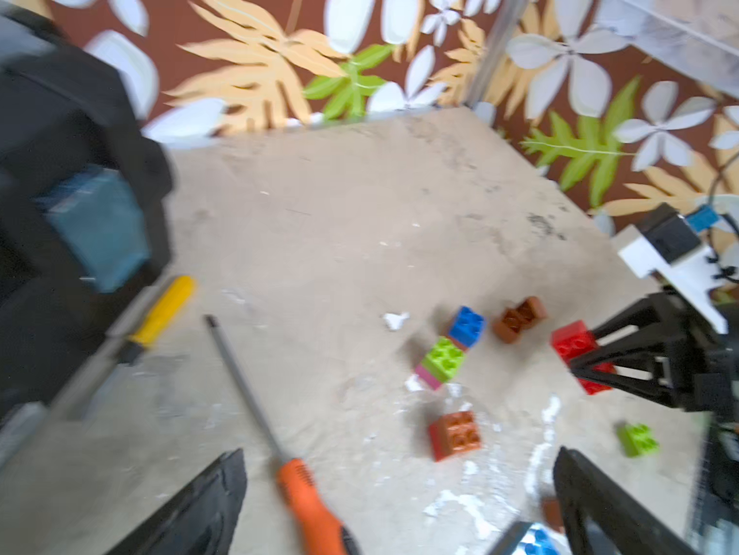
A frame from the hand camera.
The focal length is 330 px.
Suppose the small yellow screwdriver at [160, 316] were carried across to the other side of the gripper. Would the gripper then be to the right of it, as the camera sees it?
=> No
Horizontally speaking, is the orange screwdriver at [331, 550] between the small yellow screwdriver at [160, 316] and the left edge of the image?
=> No
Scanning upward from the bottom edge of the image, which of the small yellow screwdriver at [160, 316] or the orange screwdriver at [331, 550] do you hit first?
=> The orange screwdriver
